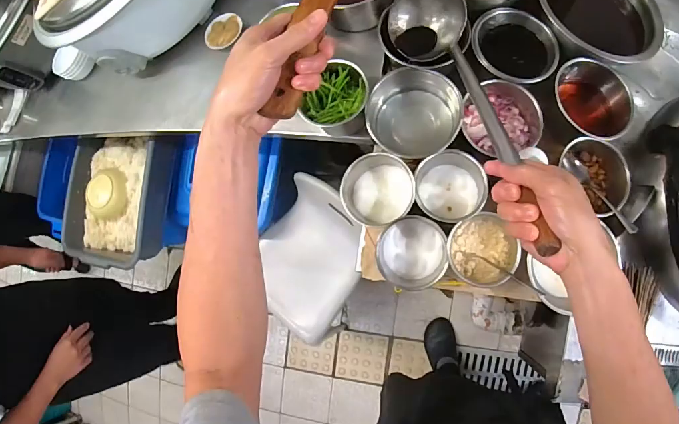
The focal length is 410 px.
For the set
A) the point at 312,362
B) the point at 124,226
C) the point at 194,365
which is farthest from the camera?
the point at 312,362

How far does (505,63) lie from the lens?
2.159 feet

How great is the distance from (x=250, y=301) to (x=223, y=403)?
10.8 cm

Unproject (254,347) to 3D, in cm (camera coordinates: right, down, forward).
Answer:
(-9.0, 13.5, 39.7)

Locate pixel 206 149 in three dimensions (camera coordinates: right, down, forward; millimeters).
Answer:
(-125, -61, 369)

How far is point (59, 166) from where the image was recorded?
131.1 cm

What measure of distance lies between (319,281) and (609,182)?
28.39 inches

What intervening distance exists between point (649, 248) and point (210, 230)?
2.626 feet

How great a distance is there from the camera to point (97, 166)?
3.566 ft

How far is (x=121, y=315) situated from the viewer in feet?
3.672

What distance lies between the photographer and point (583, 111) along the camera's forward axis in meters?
0.669

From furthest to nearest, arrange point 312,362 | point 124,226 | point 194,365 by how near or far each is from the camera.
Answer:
point 312,362 > point 124,226 > point 194,365

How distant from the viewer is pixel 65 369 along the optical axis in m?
0.724

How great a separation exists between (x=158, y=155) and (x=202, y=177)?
0.701 m

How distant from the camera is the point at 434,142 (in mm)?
720

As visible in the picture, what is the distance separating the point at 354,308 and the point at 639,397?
1.252 meters

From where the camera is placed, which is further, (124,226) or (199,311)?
(124,226)

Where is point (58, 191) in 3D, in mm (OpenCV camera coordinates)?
(-1095, -116, 1319)

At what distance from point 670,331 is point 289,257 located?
95.5 cm

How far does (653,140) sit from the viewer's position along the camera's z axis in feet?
2.137

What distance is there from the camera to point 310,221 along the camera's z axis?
3.556 ft

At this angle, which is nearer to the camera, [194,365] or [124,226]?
[194,365]
